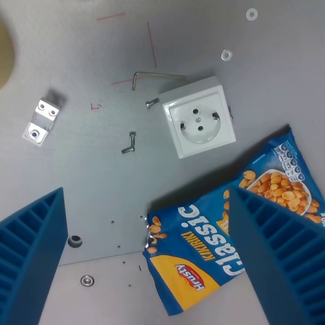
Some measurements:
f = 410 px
Find the distance between the grey metal table at column 94, row 170 and the camera. Use a full sentence.

The distance from the camera to the grey metal table at column 94, row 170 is 61.1 cm.

The small metal bracket at column 42, row 122 and point column 151, row 313: distance? Use a full sentence.

The 3D distance between the small metal bracket at column 42, row 122 and point column 151, row 313 comes to 40.5 cm.

The Allen key at column 152, row 75 — depth? Use a full sentence.

Judging by eye, the Allen key at column 152, row 75 is 55.4 cm from the camera.

i need the depth for the small metal bracket at column 42, row 122
Use a full sentence.

Relative to the camera, the small metal bracket at column 42, row 122 sits at a depth of 54.4 cm.

What depth does the camera see the white wall socket at column 198, row 117 at? Use a full sentence.

Judging by eye, the white wall socket at column 198, row 117 is 52.6 cm from the camera.

